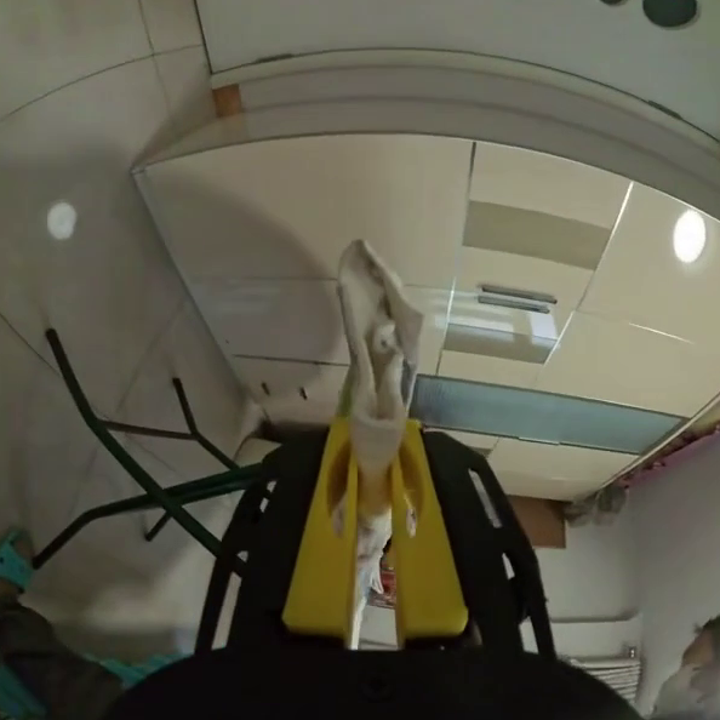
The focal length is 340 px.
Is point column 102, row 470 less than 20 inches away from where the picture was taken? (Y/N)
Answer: N.
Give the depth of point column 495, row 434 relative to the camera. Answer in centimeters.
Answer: I'd say 186.1 centimeters.
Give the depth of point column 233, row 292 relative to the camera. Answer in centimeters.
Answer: Maybe 127.8 centimeters.
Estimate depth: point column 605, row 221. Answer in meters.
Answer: Depth: 0.787 meters.
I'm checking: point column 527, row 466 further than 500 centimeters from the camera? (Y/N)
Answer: N.
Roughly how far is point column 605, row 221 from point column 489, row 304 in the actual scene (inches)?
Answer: About 18.6 inches, straight-line.
